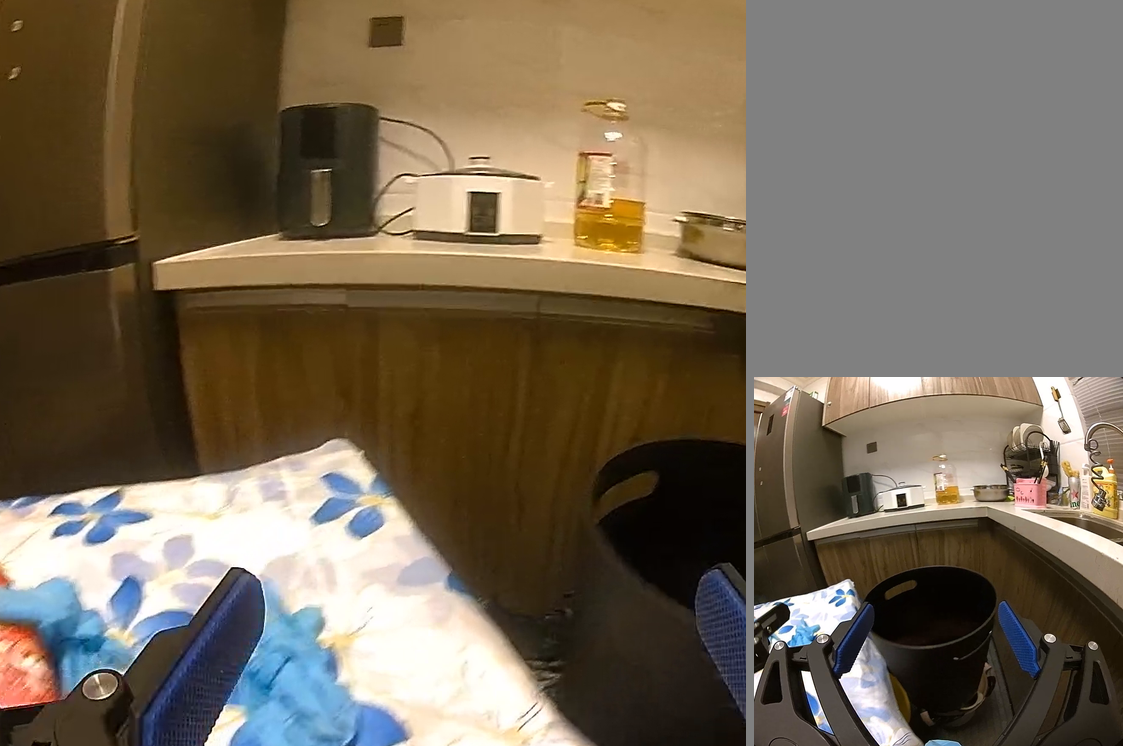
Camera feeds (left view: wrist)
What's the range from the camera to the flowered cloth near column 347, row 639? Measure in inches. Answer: 11.0 in
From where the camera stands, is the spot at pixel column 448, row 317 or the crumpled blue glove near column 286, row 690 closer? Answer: the crumpled blue glove near column 286, row 690
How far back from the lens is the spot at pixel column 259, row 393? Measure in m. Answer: 0.896 m
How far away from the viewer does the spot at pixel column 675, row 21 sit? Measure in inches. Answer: 38.6 in
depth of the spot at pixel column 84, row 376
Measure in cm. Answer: 80.3 cm
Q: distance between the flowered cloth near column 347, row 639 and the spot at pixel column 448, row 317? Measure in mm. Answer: 580 mm
